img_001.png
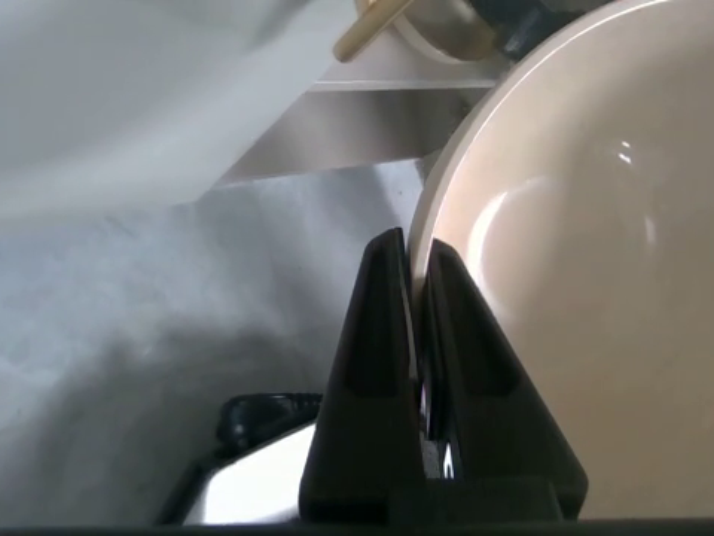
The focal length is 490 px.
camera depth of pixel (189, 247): 751 mm
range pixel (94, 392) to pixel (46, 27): 592 mm
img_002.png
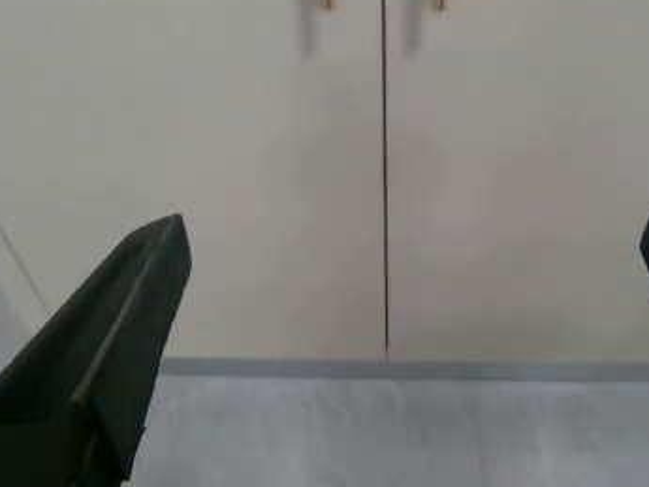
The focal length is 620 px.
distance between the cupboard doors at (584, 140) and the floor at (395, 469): 479 mm
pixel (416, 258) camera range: 647 mm
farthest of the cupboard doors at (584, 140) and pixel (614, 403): pixel (614, 403)
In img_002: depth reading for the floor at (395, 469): 783 mm
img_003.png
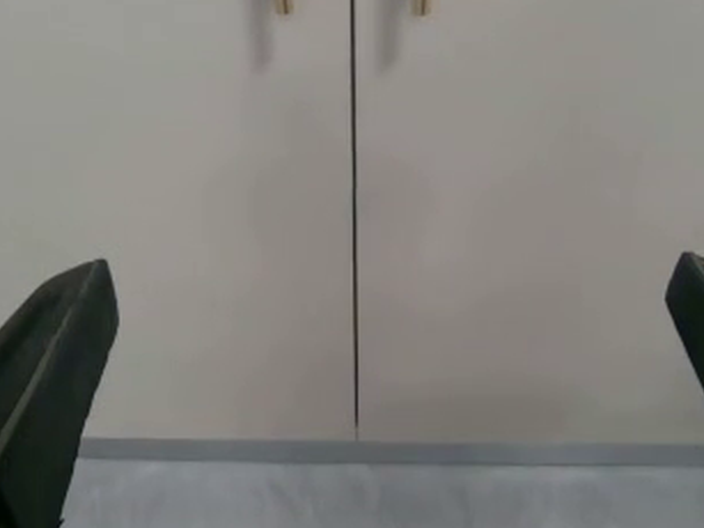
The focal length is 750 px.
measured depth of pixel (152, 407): 744 mm
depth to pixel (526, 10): 479 mm
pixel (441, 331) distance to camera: 661 mm
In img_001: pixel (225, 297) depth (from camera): 770 mm
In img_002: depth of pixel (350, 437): 824 mm
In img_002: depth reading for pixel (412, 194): 589 mm
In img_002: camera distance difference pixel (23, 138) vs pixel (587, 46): 117 mm
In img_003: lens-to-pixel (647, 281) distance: 622 mm
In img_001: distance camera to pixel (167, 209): 740 mm
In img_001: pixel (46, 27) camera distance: 197 mm
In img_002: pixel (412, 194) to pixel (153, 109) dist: 246 mm
